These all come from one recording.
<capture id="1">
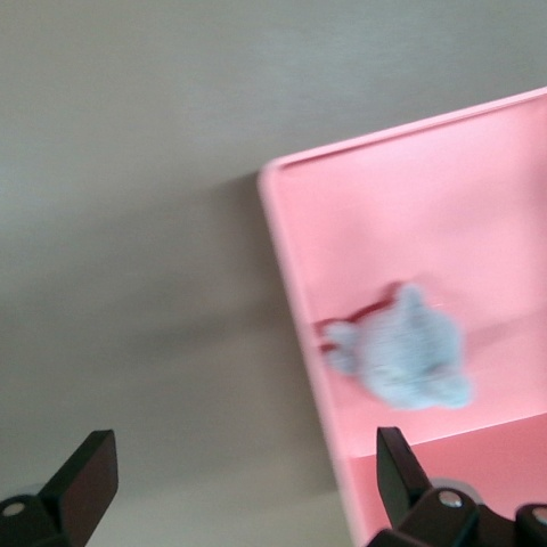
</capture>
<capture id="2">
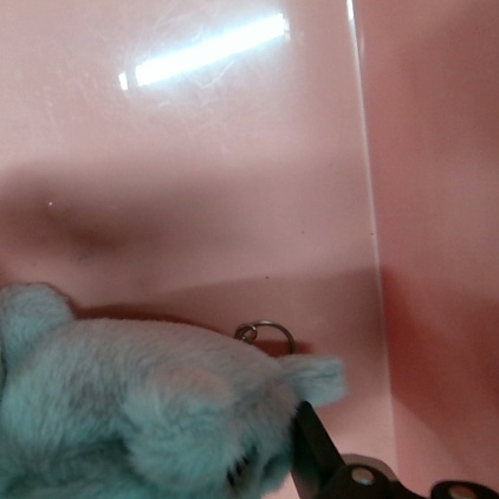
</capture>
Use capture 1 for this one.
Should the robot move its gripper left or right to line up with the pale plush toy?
right
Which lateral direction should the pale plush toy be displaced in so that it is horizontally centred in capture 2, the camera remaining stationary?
right
